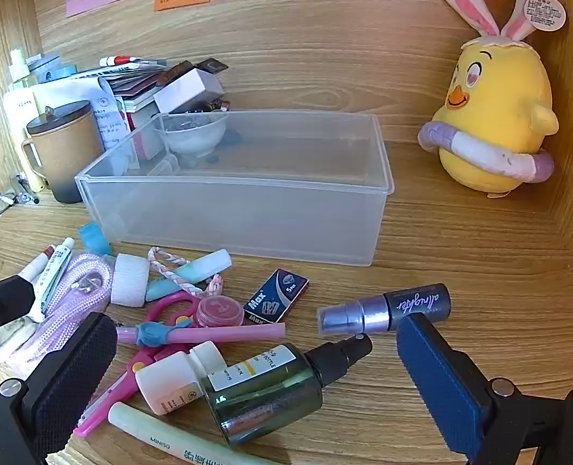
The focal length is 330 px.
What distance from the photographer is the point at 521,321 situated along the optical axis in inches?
7.86

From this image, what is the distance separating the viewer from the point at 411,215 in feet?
1.022

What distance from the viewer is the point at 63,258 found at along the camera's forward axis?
224 millimetres

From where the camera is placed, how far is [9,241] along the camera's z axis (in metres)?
0.301

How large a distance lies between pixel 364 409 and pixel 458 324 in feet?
0.309

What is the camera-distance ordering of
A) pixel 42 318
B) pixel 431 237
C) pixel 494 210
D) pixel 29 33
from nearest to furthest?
pixel 42 318
pixel 431 237
pixel 494 210
pixel 29 33

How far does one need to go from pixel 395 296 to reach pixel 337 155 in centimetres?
20.5

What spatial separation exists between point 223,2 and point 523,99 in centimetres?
38.4

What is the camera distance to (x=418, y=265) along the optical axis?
0.842 ft

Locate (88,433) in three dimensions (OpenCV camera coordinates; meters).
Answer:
(-0.114, 0.123, 0.146)

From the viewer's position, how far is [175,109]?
1.294ft

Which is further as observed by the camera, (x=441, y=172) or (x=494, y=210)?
(x=441, y=172)

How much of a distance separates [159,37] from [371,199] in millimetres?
408

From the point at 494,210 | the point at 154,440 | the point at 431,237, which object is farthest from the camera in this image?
the point at 494,210

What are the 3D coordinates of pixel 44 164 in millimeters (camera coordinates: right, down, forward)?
(-293, -83, 322)

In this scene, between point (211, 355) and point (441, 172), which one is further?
point (441, 172)

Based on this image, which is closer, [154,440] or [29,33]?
[154,440]

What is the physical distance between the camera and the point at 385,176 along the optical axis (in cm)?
22.4

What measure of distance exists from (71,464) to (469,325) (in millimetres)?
273

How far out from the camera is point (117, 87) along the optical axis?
35.4 cm

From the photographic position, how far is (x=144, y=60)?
41.9 cm

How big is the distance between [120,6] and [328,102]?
357 mm

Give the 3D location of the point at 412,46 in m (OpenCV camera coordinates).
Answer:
(0.170, -0.239, 0.362)
